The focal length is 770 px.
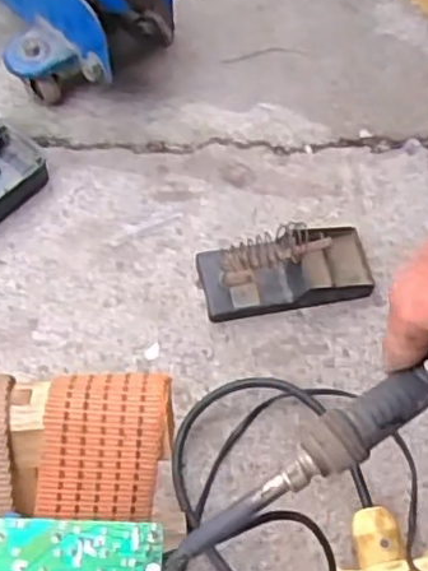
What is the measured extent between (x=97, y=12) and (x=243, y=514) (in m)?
0.52

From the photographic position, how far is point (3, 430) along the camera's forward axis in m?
0.31

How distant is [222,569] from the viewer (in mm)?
558

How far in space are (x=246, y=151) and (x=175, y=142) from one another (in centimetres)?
6.9

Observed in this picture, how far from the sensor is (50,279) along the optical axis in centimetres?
67.2

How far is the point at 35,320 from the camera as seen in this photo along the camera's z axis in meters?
0.65

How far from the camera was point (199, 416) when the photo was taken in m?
0.61

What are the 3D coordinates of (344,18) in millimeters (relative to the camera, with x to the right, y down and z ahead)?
(141, -286, 838)

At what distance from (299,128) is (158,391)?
49.2 centimetres

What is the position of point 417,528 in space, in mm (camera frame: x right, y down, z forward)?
(157, 187, 579)

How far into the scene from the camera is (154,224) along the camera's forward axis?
697 millimetres

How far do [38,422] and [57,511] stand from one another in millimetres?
37

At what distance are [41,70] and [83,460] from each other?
48.9 centimetres

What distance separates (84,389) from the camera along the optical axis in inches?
12.74

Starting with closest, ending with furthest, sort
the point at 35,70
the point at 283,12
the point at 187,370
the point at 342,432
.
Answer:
the point at 342,432
the point at 187,370
the point at 35,70
the point at 283,12

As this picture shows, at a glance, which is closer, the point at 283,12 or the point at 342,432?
the point at 342,432

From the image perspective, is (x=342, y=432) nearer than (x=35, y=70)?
Yes

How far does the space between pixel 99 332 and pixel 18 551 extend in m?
0.38

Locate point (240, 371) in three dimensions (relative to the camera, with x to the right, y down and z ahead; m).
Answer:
(0.022, 0.072, 0.633)

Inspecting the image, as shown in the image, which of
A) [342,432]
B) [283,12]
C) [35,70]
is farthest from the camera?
[283,12]

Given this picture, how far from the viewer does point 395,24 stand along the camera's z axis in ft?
2.75

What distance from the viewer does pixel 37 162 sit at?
698 mm
